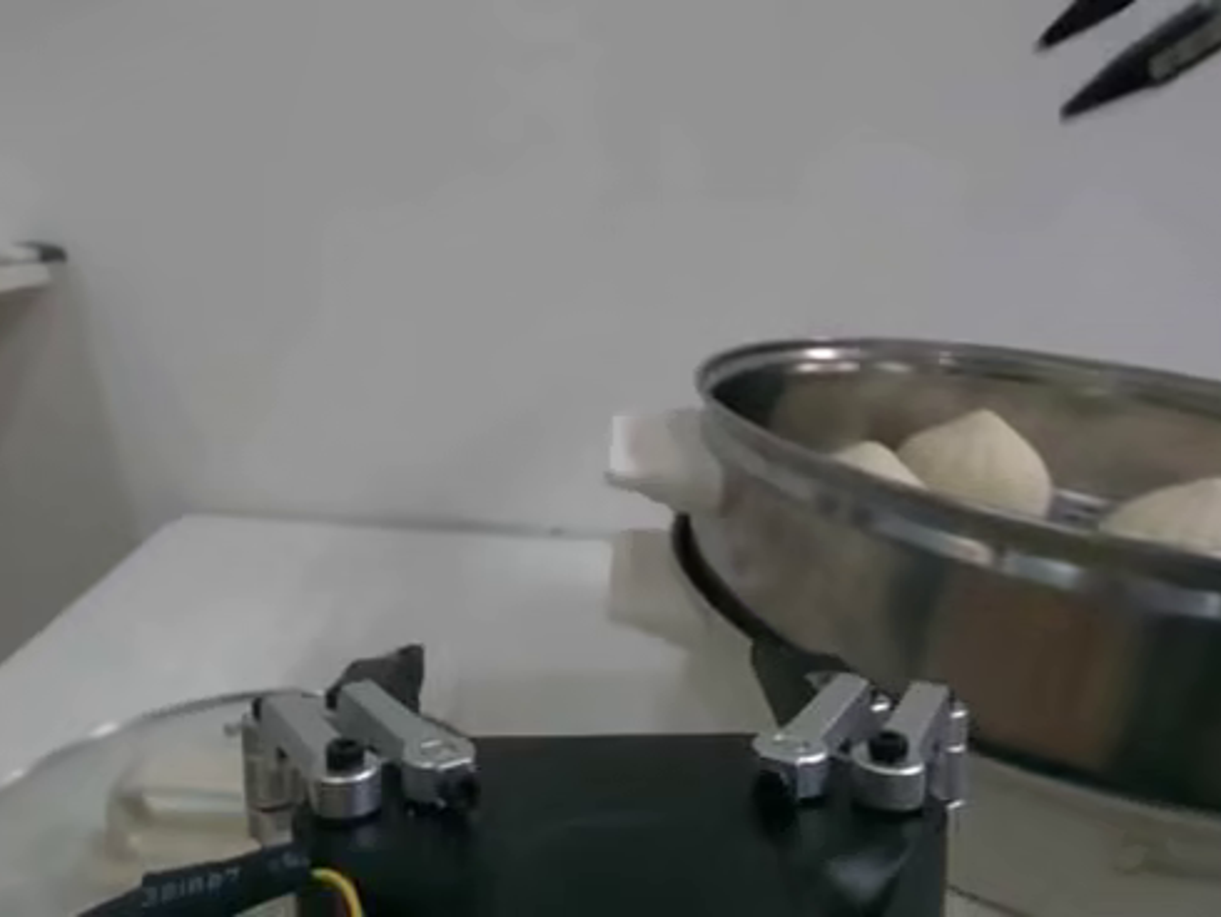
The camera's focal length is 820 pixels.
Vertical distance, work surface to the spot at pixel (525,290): 20.7 centimeters
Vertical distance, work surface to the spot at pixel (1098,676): 18.2 centimeters
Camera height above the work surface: 30.1 centimeters
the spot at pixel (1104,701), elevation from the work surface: 17.5 centimeters
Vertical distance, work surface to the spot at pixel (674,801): 20.9 centimeters
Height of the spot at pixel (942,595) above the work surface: 19.3 centimeters
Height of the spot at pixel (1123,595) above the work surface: 20.6 centimeters
